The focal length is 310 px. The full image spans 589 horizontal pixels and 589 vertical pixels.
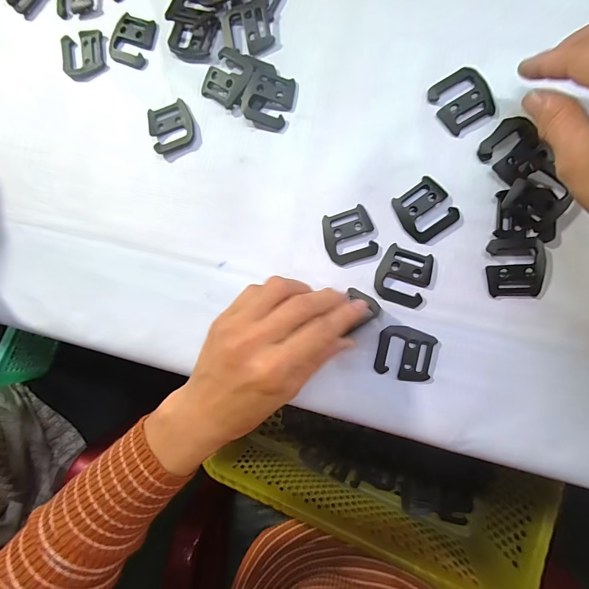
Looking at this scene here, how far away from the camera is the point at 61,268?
27.8 cm

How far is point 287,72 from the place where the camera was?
0.25 metres

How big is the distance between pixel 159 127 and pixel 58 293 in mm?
165

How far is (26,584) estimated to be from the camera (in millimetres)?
195

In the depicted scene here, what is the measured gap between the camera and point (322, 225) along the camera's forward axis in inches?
9.32

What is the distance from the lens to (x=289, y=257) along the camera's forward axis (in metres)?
0.24

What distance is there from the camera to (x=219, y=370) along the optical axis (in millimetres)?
180

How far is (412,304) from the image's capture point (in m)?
0.22

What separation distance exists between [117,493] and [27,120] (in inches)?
12.85

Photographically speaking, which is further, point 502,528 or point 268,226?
point 502,528

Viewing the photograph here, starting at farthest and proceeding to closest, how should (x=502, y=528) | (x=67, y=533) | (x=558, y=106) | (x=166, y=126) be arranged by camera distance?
(x=502, y=528)
(x=166, y=126)
(x=67, y=533)
(x=558, y=106)

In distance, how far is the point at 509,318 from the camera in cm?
21.2

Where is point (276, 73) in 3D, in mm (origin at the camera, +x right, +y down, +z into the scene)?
(-14, -169, 248)

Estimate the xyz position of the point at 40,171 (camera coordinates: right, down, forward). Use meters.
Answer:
(-0.225, -0.109, 0.286)

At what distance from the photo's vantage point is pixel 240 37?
10.00 inches

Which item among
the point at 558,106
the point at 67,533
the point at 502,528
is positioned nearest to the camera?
the point at 558,106

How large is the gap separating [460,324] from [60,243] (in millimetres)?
336

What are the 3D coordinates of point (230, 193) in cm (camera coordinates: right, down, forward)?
(-5.0, -8.0, 25.3)

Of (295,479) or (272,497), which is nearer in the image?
(272,497)

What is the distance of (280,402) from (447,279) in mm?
144

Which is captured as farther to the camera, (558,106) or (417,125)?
(417,125)

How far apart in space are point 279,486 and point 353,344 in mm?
246

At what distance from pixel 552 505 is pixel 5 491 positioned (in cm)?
61.3
